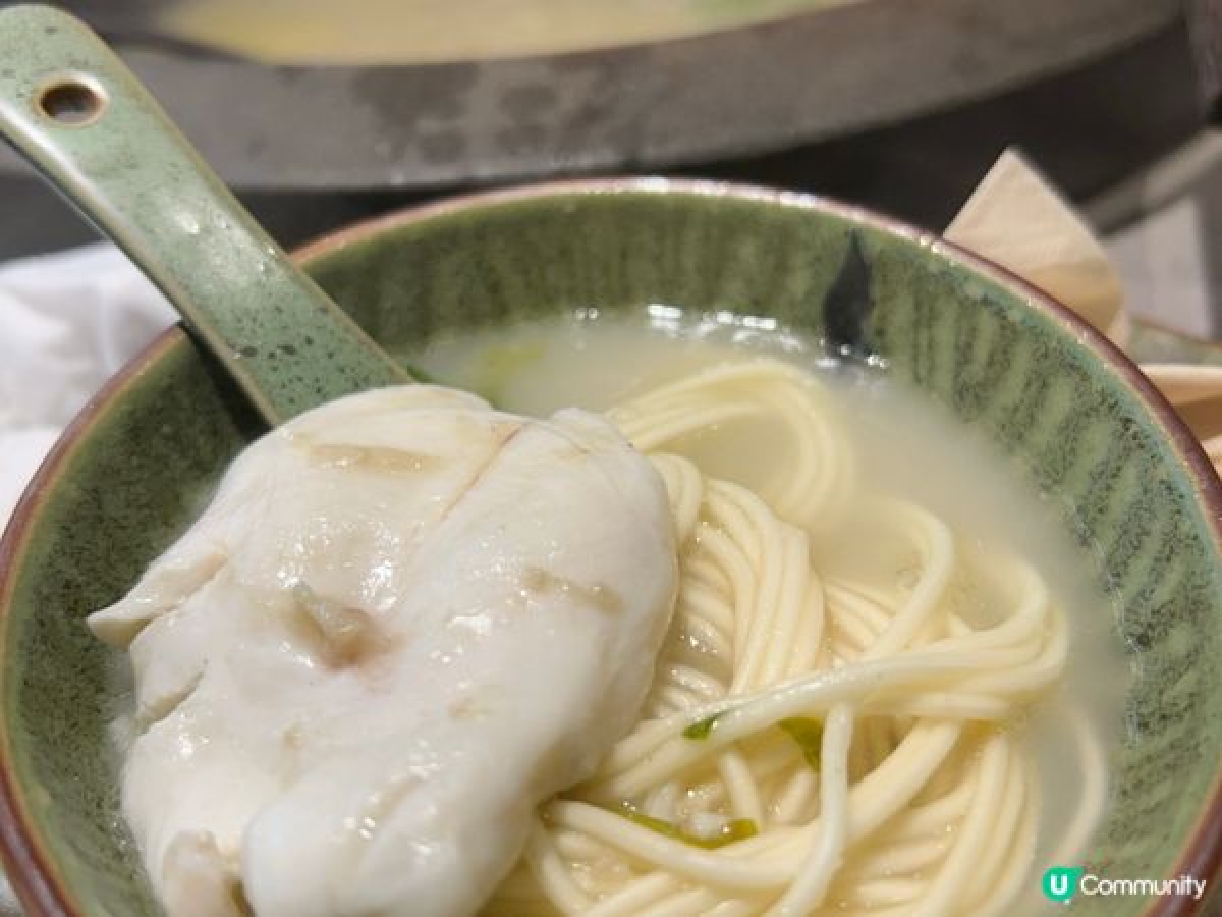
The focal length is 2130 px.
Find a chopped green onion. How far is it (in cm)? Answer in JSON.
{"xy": [693, 838], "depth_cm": 24.9}
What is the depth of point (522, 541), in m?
0.250
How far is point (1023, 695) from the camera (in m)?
0.263
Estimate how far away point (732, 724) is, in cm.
25.3
